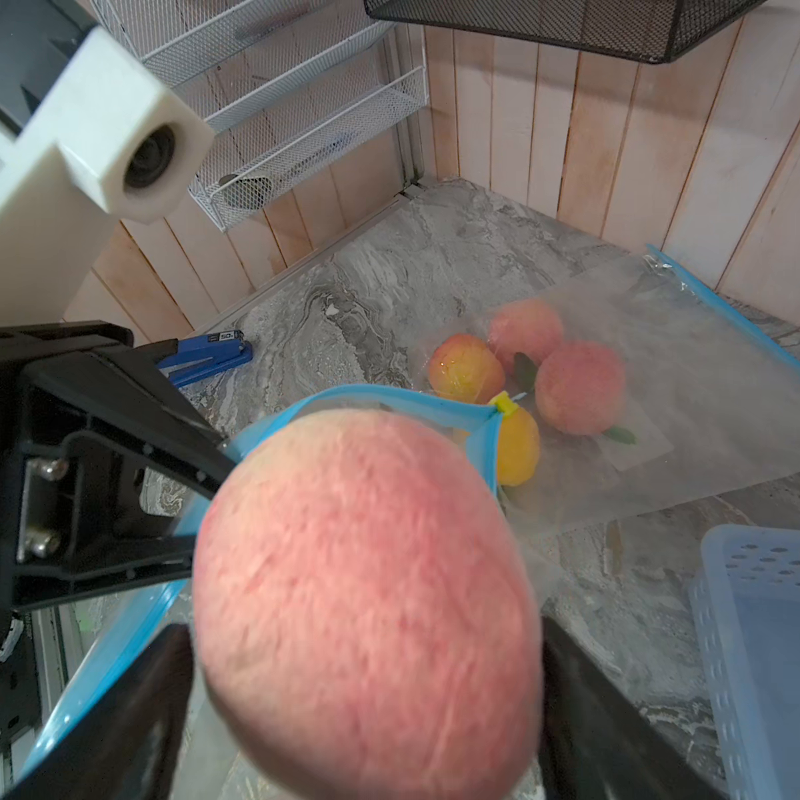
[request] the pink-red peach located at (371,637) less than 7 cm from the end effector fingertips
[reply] Yep.
